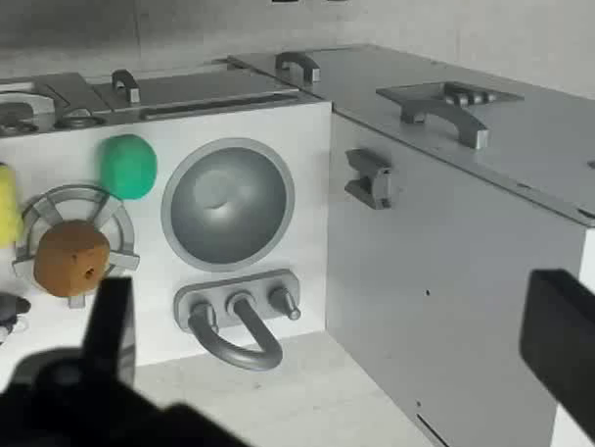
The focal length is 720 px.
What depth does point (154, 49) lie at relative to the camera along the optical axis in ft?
3.91

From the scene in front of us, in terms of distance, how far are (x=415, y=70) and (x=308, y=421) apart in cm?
84.2

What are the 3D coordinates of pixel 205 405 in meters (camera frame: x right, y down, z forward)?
(-0.191, 0.374, 1.462)

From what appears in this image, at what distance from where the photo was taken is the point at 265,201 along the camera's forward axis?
863mm

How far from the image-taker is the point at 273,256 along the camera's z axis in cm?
88.5

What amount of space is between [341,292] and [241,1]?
0.59 m

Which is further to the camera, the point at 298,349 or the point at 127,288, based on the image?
the point at 298,349

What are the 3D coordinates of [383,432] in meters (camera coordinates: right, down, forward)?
(0.191, 0.478, 1.673)

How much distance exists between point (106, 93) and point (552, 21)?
943 mm

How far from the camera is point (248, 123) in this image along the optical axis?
0.82 metres

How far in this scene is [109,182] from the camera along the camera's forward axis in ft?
2.49

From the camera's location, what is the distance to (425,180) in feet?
2.29

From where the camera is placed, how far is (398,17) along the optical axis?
1.34 metres

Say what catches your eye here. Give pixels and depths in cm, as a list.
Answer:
- green plushie (128, 167): 74.7 cm
- grey faucet (246, 357): 79.9 cm
- tall white cabinet (438, 266): 69.6 cm
- grey round sink (228, 211): 85.6 cm
- brown plushie (70, 257): 72.8 cm

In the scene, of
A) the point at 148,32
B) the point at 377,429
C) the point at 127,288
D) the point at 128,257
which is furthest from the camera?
the point at 377,429

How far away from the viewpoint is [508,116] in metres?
0.80

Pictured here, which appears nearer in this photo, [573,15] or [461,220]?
[461,220]

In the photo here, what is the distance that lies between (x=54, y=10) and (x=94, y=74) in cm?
11.9
